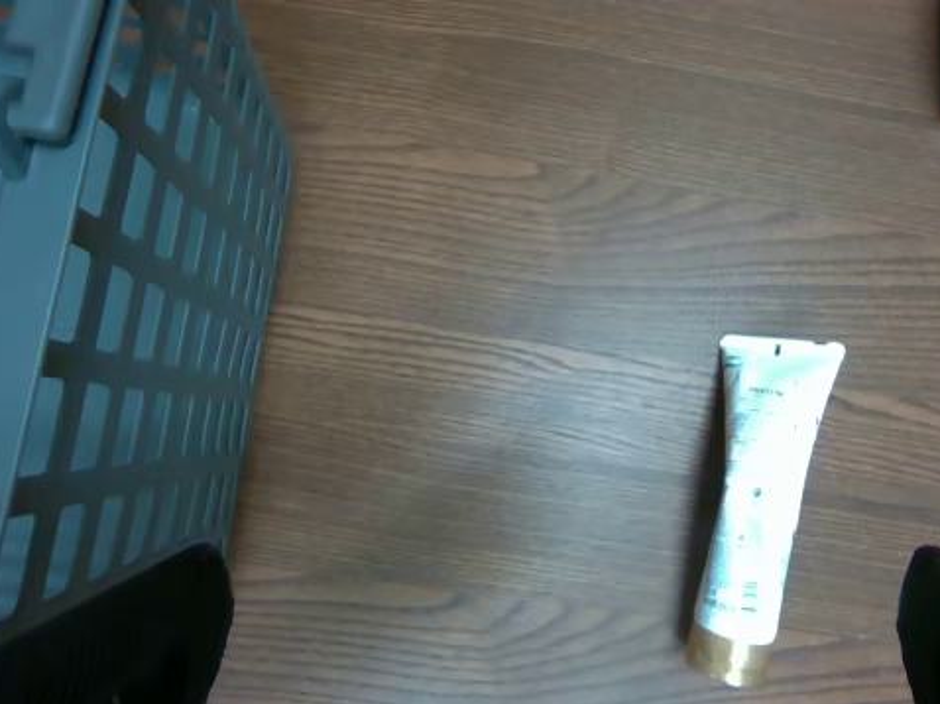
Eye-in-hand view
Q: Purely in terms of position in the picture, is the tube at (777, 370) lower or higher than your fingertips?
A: Higher
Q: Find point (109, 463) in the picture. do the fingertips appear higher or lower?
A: Lower
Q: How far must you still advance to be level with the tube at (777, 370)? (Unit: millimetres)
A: 285
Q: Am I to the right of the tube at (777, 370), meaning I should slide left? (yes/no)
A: No
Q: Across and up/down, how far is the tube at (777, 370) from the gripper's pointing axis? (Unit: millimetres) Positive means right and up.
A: 139, -112
